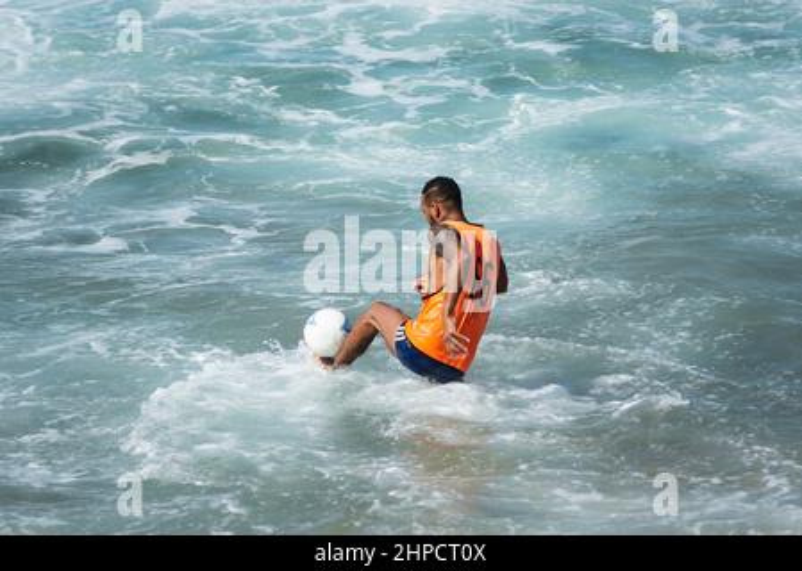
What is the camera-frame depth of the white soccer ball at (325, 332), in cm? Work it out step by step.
Edge pixels: (325, 307), (325, 358)
True span across the view: about 32.5 cm
Span in pixels = 358 - 307 = 51 px
Focal length: about 2790 px
Depth = focal length * true span / span in pixels = 2790 * 32.5 / 51 = 1777.9 cm
